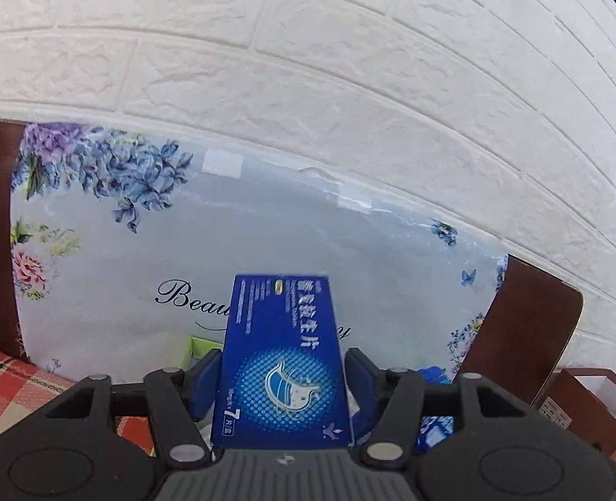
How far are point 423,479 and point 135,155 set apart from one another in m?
0.26

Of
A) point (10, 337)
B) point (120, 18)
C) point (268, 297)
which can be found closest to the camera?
point (268, 297)

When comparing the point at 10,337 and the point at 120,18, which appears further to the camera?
the point at 10,337

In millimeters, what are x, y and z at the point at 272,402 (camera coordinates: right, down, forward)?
(-12, 55, 112)

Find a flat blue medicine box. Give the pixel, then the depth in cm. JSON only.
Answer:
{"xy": [281, 365], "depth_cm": 12.5}

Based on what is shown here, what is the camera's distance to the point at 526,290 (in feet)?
1.08

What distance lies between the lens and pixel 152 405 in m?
0.07

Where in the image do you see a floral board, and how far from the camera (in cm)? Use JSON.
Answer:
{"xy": [245, 239], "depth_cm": 26.0}

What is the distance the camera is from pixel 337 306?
0.953ft

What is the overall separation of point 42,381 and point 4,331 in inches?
3.00

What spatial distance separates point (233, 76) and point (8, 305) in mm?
315

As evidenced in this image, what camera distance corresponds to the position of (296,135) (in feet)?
0.87

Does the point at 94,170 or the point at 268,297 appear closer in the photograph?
the point at 268,297

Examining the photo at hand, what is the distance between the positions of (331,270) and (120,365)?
8.86 inches

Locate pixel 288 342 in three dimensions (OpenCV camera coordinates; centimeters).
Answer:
(-0.8, 3.8, 13.6)

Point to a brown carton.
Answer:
[583, 402]

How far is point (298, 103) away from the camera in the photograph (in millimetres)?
258

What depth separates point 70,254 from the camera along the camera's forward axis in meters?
0.24

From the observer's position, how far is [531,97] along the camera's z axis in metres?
0.28

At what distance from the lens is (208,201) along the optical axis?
246 millimetres
